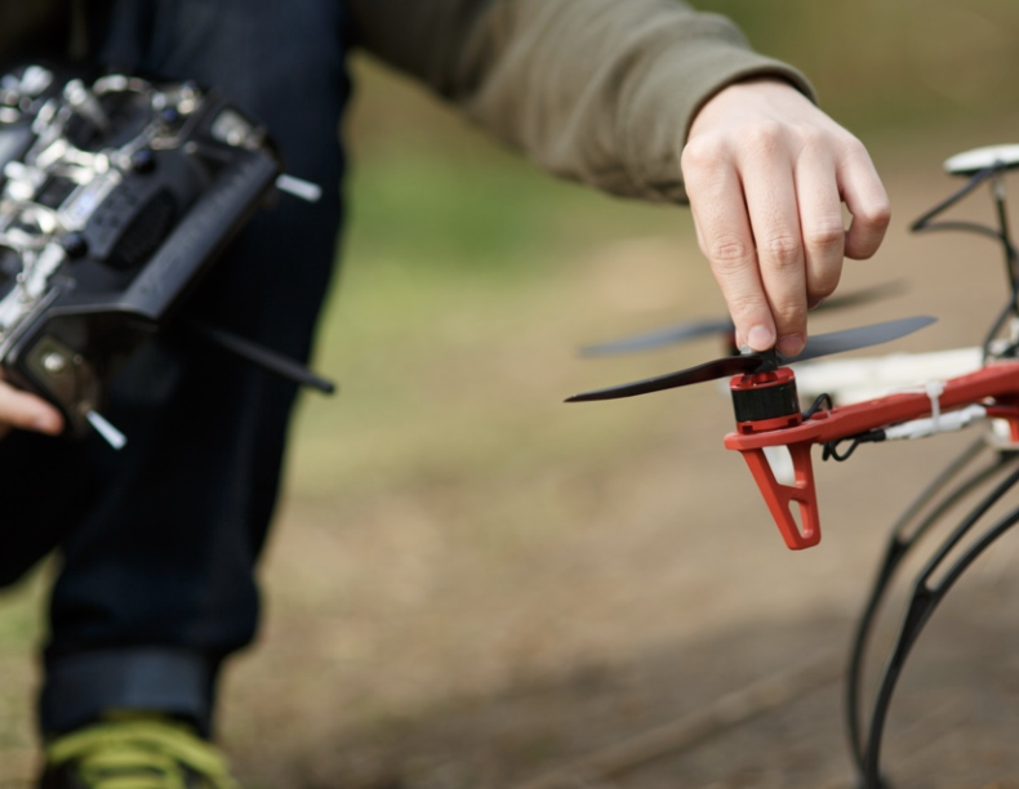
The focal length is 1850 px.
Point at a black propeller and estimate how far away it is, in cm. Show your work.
Pixel: (765, 359)
Opposite edges: (566, 400), (935, 320)
Span in pixels = sqrt((935 - 566)^2 + (400 - 320)^2) = 378 px
Real span: about 16.3 cm
Depth = focal length * real span / span in pixels = 1850 * 16.3 / 378 = 79.8 cm
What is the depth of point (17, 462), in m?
1.133
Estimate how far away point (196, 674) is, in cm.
115.7
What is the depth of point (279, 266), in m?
1.171
